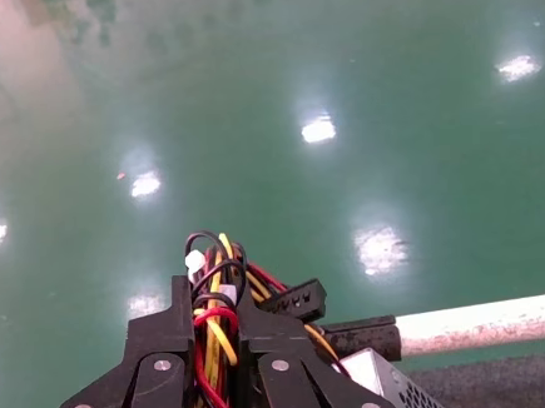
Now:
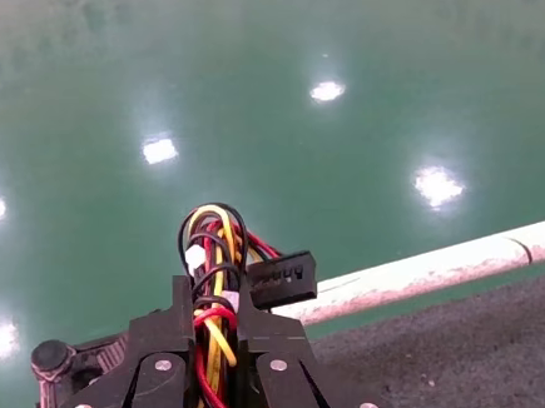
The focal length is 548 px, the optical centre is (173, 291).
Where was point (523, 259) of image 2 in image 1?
out of view
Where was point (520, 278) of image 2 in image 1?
out of view
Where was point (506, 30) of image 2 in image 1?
out of view
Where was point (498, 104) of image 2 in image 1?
out of view
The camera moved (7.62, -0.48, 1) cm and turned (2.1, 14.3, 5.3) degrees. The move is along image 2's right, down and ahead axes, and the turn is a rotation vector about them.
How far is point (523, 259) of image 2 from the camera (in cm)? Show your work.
Match in image 1: out of view, so can't triangulate
Estimated depth ~ 35.7 cm
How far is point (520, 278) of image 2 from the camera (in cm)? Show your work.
Match in image 1: out of view, so can't triangulate
Estimated depth ~ 41.3 cm
